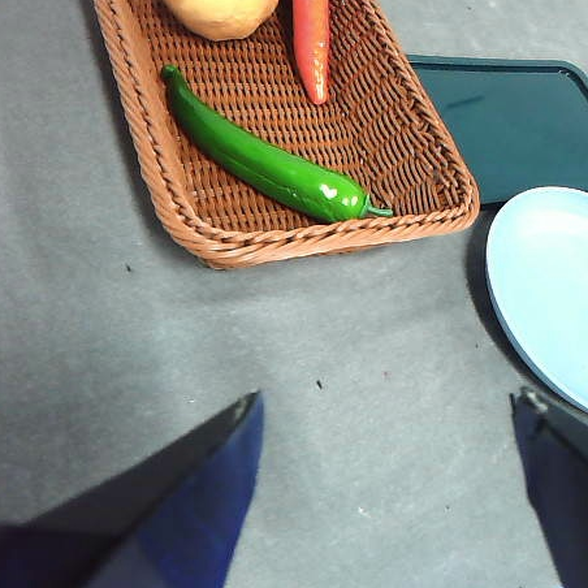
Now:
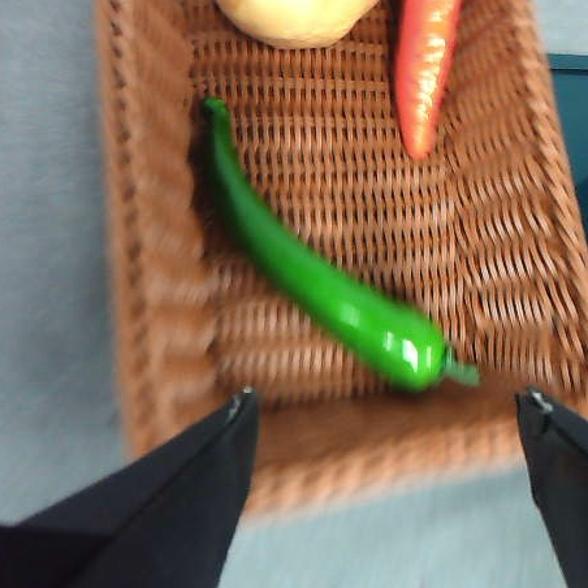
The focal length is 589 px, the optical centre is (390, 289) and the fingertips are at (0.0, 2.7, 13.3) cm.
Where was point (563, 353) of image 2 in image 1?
[445, 186]
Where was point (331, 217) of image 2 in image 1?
[266, 139]
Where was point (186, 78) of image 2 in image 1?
[149, 58]
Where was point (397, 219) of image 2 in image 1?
[313, 141]
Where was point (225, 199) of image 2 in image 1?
[191, 119]
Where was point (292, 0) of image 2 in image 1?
out of view
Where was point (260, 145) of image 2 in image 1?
[207, 98]
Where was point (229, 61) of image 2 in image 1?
[177, 52]
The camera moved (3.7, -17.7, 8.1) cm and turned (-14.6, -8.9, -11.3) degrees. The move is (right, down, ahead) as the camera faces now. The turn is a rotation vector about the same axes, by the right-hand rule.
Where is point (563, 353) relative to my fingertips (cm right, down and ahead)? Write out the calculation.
Same point in image 1: (445, 186)
Lens distortion: small
Corrected for the turn = (445, 186) rotated by (14.6, 8.9, 11.3) degrees = (585, 40)
Shift in y = 40 − 353 = -313 px
Pixels from centre = 40 − 289 = -249 px
Depth = (focal length × move down − pixels from centre × move ahead) ÷ shift = (589 × (-17.7) − (-249) × 8.1) ÷ (-313) = (-10425.3 − (-2016.9)) ÷ (-313) = -8408.4 ÷ (-313) = 26.9 cm
Right of the camera = (x − centre x) × depth ÷ focal length = (563 − 390) × 26.9 ÷ 589 = 7.9 cm
Down from the camera = (y − centre y) × depth ÷ focal length = (353 − 289) × 26.9 ÷ 589 = 2.9 cm
Offset = (right, down, depth) − fingertips = (7.9, 2.9, 26.9) − (0.0, 2.7, 13.3) = (7.9, 0.2, 13.6) cm
If I closed now, would that point be between the fingertips? no
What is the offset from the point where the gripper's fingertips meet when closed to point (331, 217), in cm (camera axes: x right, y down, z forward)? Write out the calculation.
Same point in image 1: (266, 139)
Lens distortion: small
Corrected for the turn = (266, 139) rotated by (14.6, 8.9, 11.3) degrees = (401, -46)
Shift in y = -46 − 217 = -263 px
Pixels from centre = -46 − 289 = -335 px
Depth = (focal length × move down − pixels from centre × move ahead) ÷ shift = (589 × (-17.7) − (-335) × 8.1) ÷ (-263) = (-10425.3 − (-2713.5)) ÷ (-263) = -7711.8 ÷ (-263) = 29.3 cm
Right of the camera = (x − centre x) × depth ÷ focal length = (331 − 390) × 29.3 ÷ 589 = -2.9 cm
Down from the camera = (y − centre y) × depth ÷ focal length = (217 − 289) × 29.3 ÷ 589 = -3.6 cm
Offset = (right, down, depth) − fingertips = (-2.9, -3.6, 29.3) − (0.0, 2.7, 13.3) = (-2.9, -6.3, 16.0) cm
If I closed now, would that point be between the fingertips? no
